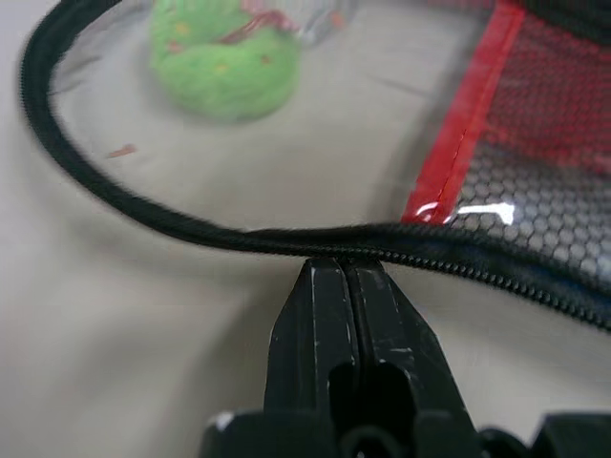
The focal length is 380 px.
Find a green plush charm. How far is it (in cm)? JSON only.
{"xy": [225, 56], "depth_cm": 13.5}
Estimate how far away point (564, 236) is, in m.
0.09
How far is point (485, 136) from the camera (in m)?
0.11
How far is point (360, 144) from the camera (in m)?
0.13
